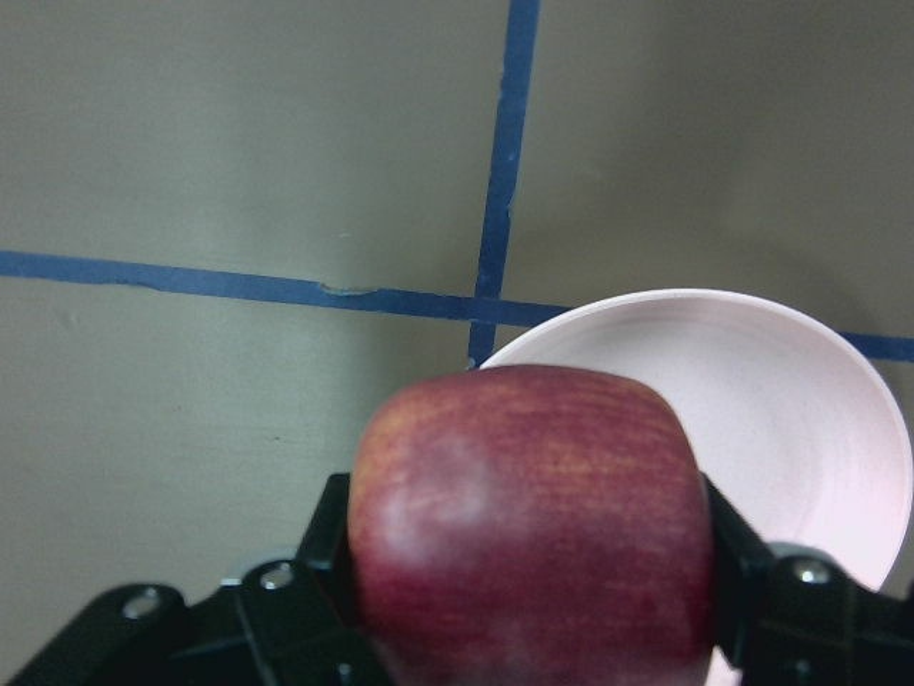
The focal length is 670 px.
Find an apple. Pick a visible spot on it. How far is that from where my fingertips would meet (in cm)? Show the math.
Where the fingertips would meet: pixel (516, 502), depth ≈ 15.9 cm
Apple: pixel (531, 549), depth ≈ 11.0 cm
Forward = object depth − fingertip depth = 11.0 − 15.9 = -4.9 cm
Right of the fingertips ≈ -0.1 cm
Down from the fingertips ≈ -0.4 cm
Straight-line distance = √(forward² + right² + down²) = √((-4.9)² + (-0.1)² + (-0.4)²) = 4.9 cm
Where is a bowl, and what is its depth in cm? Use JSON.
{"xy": [791, 420], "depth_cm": 26.7}
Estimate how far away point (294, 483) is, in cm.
28.3
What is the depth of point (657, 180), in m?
0.240
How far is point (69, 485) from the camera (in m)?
0.282
